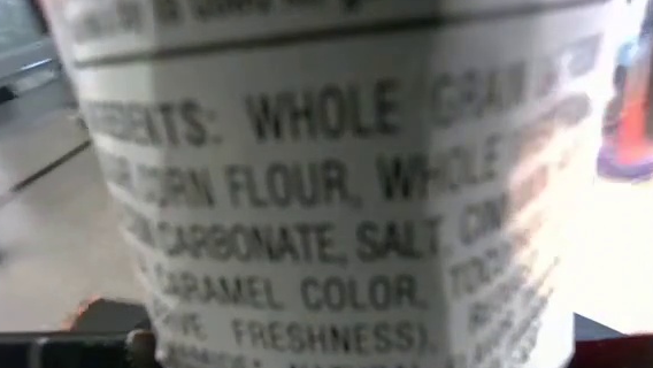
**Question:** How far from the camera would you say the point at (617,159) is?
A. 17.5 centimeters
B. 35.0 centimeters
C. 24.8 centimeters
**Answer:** B. 35.0 centimeters

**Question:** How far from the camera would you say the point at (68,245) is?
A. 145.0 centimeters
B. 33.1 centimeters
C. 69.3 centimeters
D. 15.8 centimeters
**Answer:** A. 145.0 centimeters

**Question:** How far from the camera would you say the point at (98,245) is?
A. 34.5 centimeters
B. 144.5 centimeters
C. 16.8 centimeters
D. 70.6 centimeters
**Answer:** B. 144.5 centimeters

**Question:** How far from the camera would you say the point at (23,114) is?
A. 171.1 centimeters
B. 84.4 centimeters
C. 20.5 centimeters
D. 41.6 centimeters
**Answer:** A. 171.1 centimeters

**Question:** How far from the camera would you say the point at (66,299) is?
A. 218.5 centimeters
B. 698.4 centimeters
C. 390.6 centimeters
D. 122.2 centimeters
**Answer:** D. 122.2 centimeters

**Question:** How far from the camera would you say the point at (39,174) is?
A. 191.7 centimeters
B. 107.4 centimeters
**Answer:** A. 191.7 centimeters

